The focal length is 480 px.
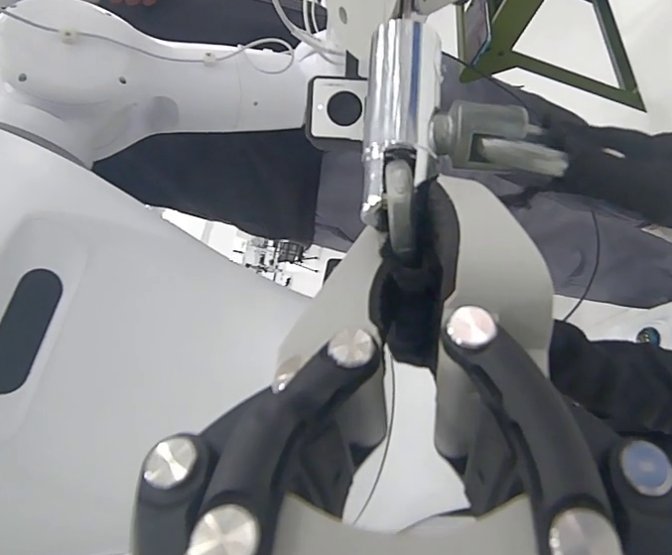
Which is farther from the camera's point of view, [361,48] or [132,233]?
[132,233]

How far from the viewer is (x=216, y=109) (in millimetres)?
477

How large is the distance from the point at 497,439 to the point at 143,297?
305 mm

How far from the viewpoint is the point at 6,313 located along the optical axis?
28.6 cm

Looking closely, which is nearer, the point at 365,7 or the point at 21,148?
the point at 365,7

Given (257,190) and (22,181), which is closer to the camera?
(22,181)

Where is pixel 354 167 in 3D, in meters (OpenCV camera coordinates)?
(0.030, -0.171, 0.737)

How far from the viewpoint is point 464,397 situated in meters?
0.083

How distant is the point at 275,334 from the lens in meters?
0.396

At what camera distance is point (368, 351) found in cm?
8.3

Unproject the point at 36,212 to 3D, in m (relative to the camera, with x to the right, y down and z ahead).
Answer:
(-0.177, -0.039, 0.303)

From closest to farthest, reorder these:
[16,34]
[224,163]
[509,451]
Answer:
[509,451], [16,34], [224,163]

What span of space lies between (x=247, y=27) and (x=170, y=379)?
1.885 feet

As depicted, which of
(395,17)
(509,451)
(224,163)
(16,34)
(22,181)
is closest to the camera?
(509,451)

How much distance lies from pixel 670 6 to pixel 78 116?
50.3 centimetres

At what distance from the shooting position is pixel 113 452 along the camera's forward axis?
313 mm

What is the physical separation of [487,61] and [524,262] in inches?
29.38

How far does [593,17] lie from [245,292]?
107.2 cm

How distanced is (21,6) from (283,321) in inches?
13.35

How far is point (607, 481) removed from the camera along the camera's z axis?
0.215 feet

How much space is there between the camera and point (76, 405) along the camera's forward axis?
30.3 centimetres

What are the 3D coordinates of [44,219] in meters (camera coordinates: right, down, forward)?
(-0.173, -0.035, 0.305)

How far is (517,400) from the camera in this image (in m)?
0.073
